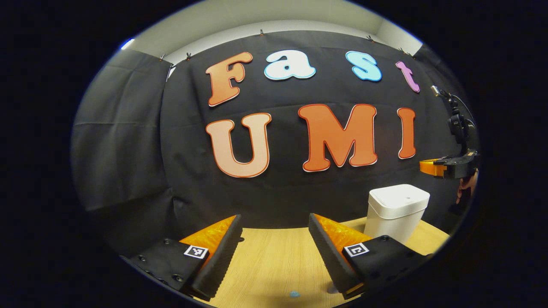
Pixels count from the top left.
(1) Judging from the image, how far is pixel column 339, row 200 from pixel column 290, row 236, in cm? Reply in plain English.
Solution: The direct distance between pixel column 339, row 200 and pixel column 290, row 236 works out to 28.3 cm.
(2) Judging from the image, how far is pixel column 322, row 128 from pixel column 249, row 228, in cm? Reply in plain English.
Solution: The direct distance between pixel column 322, row 128 and pixel column 249, row 228 works out to 63.3 cm.
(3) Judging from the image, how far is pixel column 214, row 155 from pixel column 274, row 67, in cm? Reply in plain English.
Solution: The direct distance between pixel column 214, row 155 and pixel column 274, row 67 works out to 55.0 cm.
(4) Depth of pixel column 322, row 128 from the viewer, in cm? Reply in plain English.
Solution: The distance from the camera to pixel column 322, row 128 is 51.5 cm.
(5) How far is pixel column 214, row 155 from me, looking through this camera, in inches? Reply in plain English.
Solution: The estimated depth of pixel column 214, row 155 from the camera is 23.6 in.
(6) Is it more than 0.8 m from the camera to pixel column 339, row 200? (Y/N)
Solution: N
